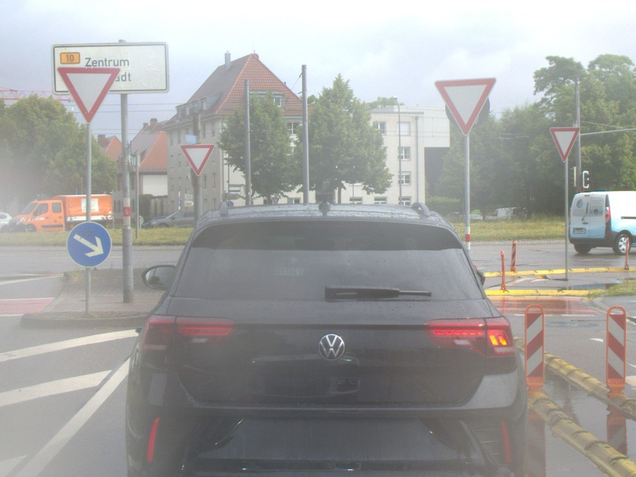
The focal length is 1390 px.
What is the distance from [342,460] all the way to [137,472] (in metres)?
0.84

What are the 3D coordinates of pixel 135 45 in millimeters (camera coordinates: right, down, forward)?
(-2920, -3074, 22236)

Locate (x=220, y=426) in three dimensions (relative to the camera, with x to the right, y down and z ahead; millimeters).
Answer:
(-395, 757, 5654)

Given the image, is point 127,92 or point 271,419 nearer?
point 271,419

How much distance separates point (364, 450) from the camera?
563 cm

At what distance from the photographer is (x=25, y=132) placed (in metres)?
22.0

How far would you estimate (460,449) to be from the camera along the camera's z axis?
5735 millimetres

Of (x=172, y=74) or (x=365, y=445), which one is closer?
(x=365, y=445)

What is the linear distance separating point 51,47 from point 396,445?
17.4 m

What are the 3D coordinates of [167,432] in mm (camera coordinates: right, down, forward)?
(-610, 782, 5652)

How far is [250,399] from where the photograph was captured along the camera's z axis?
5702 mm

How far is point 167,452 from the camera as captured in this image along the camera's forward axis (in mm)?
5656

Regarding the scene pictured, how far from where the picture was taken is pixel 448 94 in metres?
18.2

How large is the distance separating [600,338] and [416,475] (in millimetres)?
5767

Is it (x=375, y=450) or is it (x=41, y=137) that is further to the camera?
(x=41, y=137)

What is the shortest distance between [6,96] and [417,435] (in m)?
17.4

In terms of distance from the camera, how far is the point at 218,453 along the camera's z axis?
5672mm

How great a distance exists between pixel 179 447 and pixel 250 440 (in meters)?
0.29

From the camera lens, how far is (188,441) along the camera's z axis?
570 centimetres

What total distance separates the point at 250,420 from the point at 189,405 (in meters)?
0.26

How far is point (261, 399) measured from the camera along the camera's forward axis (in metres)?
5.70
